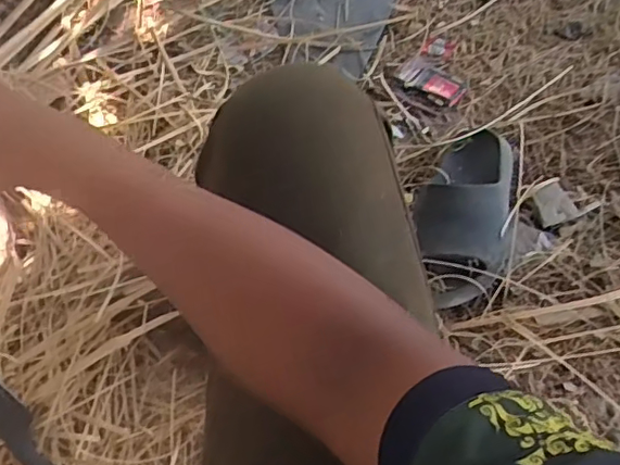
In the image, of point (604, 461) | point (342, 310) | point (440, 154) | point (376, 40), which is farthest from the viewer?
point (376, 40)

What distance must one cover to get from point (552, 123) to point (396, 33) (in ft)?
0.910

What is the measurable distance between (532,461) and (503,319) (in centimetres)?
58.8

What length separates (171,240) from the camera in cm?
33.4

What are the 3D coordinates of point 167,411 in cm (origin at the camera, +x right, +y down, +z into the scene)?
(-17.4, 21.9, 77.9)

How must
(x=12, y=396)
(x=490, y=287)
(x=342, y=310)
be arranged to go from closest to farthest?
(x=342, y=310) < (x=12, y=396) < (x=490, y=287)

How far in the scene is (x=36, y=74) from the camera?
95.9 centimetres

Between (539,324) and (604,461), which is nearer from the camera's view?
(604,461)

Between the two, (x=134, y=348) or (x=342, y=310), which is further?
(x=134, y=348)

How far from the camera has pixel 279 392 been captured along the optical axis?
0.317 meters

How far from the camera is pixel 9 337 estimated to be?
0.760 meters

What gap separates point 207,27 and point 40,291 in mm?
508

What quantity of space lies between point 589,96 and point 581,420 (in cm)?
45.4

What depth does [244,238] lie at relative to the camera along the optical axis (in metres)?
0.318

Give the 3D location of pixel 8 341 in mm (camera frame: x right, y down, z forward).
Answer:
(-365, 132, 758)

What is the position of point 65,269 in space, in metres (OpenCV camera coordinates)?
(-0.325, 0.050, 0.839)

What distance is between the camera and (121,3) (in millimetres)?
1054

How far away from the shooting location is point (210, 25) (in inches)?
41.09

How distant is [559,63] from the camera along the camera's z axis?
3.158 feet

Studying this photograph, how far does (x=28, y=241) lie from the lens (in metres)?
0.858

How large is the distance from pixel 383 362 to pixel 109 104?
795mm

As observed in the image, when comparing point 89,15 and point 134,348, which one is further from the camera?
point 89,15

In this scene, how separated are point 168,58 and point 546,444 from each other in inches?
35.66
